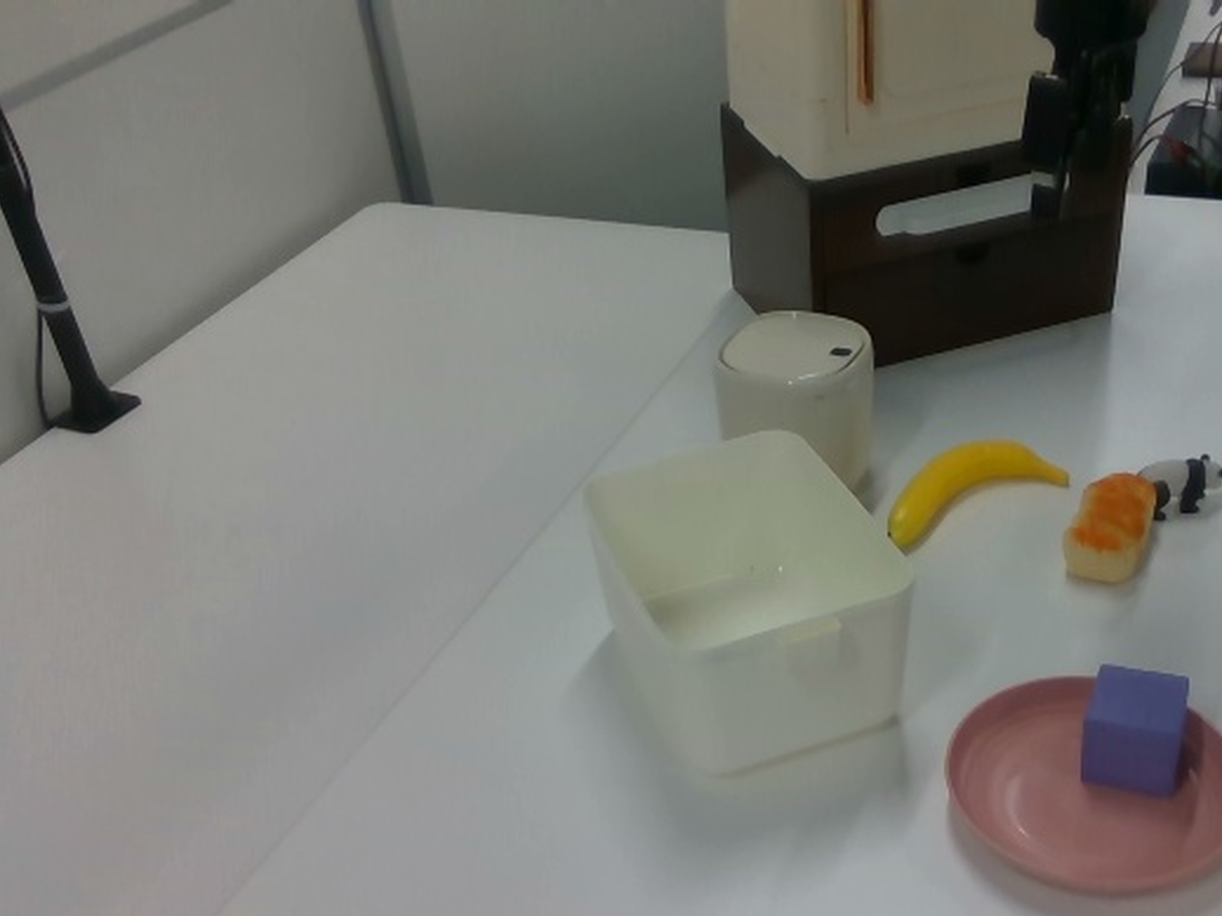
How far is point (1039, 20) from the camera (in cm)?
95.8
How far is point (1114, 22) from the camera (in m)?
0.93
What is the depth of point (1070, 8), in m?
0.93
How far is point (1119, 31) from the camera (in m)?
0.94
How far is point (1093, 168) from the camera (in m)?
1.07
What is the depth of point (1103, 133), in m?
1.05
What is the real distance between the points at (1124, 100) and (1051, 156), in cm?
13.6
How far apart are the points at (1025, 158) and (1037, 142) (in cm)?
2.4
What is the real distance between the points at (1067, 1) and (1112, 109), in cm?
12.0
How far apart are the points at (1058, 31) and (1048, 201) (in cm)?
11.0
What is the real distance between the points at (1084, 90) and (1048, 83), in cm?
4.3
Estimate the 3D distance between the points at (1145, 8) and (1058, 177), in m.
0.12
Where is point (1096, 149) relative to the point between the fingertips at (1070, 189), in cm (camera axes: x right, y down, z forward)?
2.3, -3.4, 1.8
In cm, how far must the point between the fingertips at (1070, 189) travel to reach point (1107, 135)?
5.1
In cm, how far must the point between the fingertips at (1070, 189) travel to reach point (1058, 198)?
5.3
